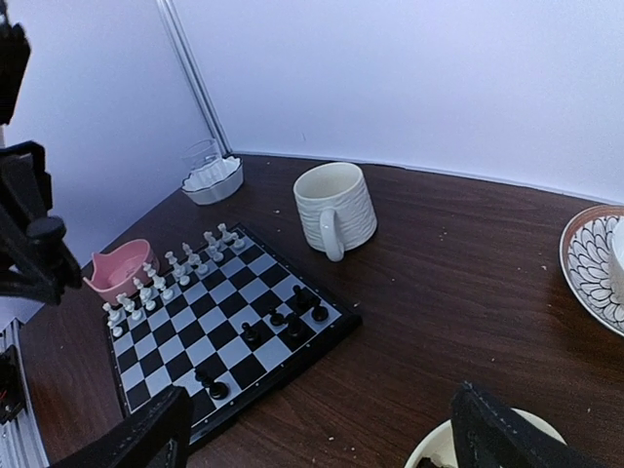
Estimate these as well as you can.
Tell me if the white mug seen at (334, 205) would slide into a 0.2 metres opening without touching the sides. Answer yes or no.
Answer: yes
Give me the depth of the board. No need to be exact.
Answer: Depth: 0.37 metres.
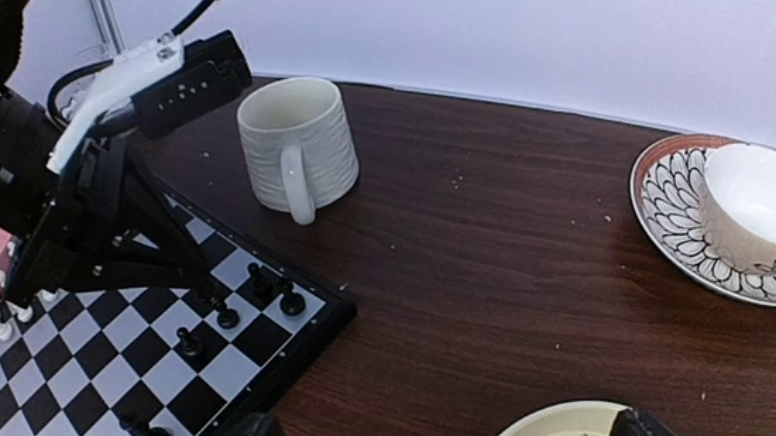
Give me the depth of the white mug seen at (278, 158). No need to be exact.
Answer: Depth: 0.37 metres.
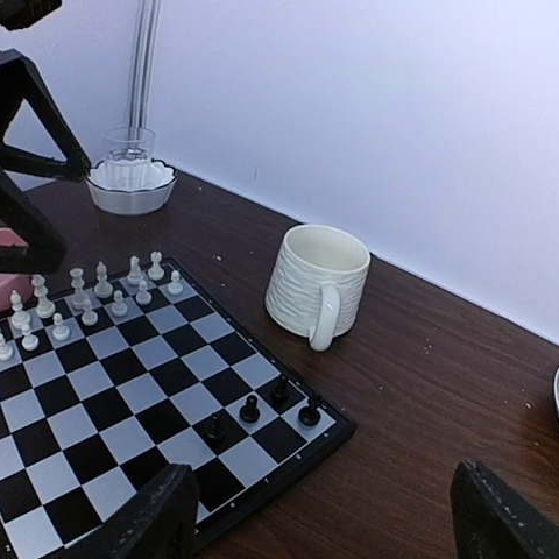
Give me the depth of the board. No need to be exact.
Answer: Depth: 0.23 metres.
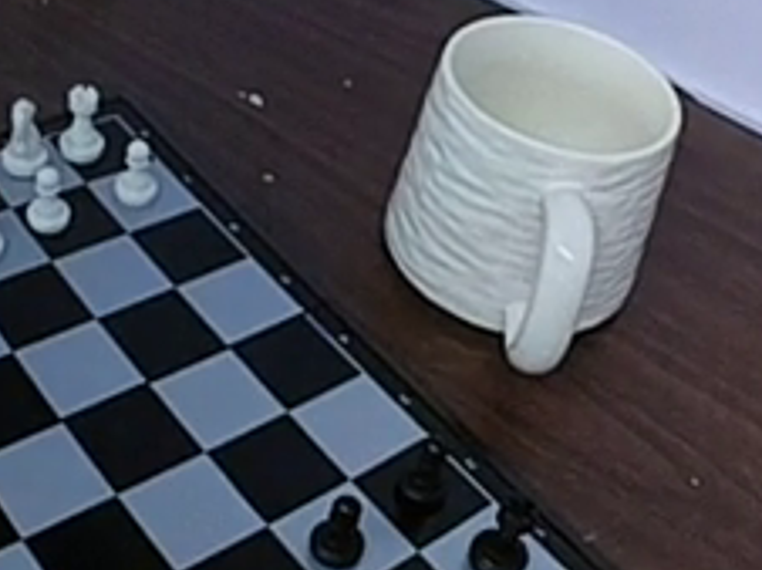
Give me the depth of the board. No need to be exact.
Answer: Depth: 0.32 metres.
